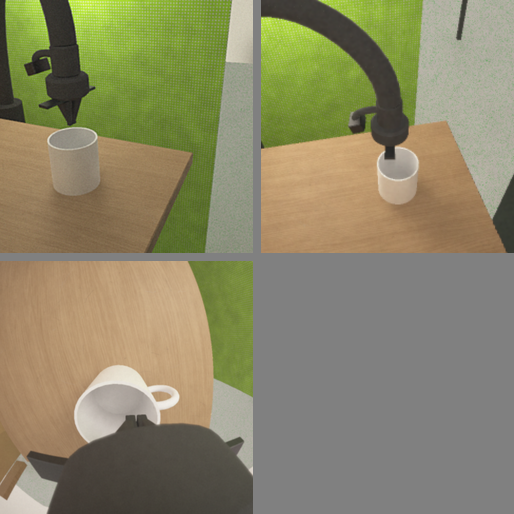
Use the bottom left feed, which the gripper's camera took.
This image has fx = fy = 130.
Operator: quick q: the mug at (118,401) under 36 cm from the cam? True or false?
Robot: true
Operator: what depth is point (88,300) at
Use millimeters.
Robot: approximately 165 mm
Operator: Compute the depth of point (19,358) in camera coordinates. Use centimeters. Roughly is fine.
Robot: approximately 19 cm
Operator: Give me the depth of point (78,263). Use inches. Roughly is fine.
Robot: approximately 5 in
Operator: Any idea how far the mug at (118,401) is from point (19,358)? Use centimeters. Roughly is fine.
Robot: approximately 22 cm
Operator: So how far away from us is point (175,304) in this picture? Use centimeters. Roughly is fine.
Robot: approximately 17 cm
